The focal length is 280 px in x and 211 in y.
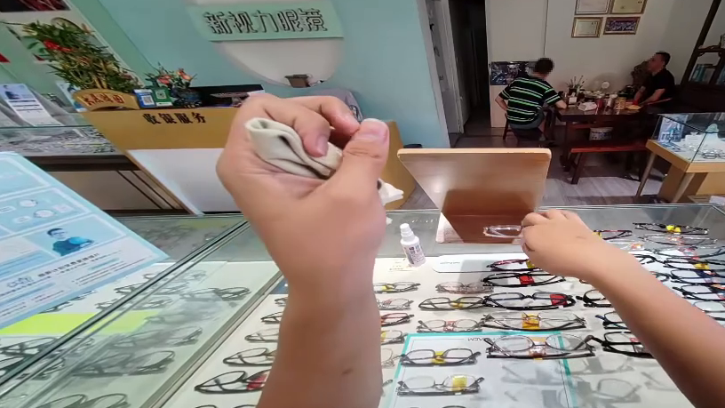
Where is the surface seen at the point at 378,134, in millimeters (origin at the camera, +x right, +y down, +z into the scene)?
(9, -53, 177)

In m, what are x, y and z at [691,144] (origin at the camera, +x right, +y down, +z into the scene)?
(1.781, -0.491, 1.031)

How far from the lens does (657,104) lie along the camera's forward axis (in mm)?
2017

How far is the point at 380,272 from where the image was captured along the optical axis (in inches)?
32.52

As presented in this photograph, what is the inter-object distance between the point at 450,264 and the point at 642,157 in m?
2.296

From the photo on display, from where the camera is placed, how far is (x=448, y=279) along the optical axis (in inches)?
27.92

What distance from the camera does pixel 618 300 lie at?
0.181 metres

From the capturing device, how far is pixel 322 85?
3010mm

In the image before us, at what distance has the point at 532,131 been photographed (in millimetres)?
2436

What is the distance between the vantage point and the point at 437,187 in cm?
277.7

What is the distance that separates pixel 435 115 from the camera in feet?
8.931

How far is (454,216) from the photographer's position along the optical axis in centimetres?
55.0

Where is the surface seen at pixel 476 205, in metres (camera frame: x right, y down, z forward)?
(0.206, 0.002, 0.524)

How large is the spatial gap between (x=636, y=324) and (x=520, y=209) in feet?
1.117

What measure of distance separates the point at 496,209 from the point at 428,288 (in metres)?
0.347

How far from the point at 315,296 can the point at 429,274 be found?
63.0 centimetres
